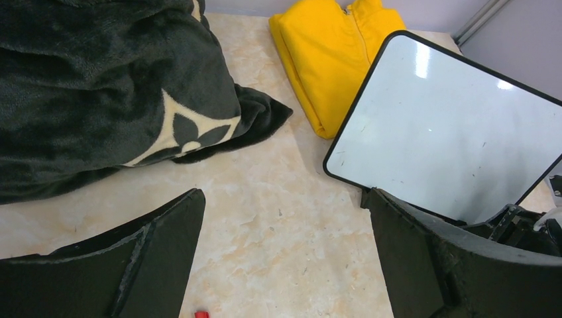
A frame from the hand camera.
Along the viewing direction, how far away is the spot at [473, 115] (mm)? ~368 millimetres
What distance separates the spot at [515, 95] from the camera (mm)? ~354 millimetres
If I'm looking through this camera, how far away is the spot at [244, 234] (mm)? ~367 millimetres
